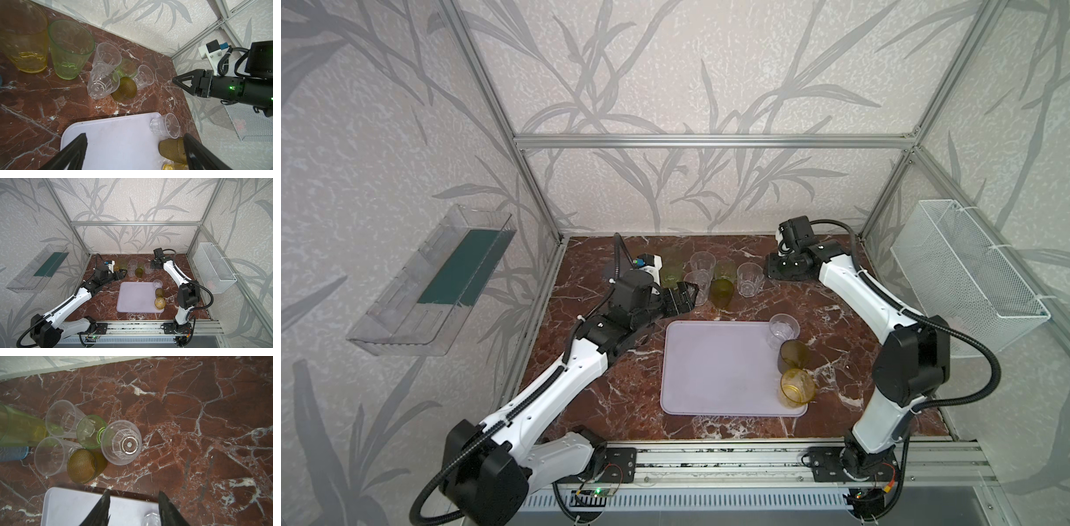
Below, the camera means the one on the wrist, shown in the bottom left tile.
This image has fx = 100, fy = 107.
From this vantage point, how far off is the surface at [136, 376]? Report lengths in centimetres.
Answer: Roughly 29.5 cm.
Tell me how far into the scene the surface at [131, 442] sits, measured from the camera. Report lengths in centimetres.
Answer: Close to 27.8 cm.
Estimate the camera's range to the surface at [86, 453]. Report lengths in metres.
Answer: It's 0.214 m away.
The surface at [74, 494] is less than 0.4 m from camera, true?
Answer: yes
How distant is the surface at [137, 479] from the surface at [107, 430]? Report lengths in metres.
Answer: They're about 0.149 m apart.
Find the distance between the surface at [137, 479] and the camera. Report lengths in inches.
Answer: Roughly 10.4 in.
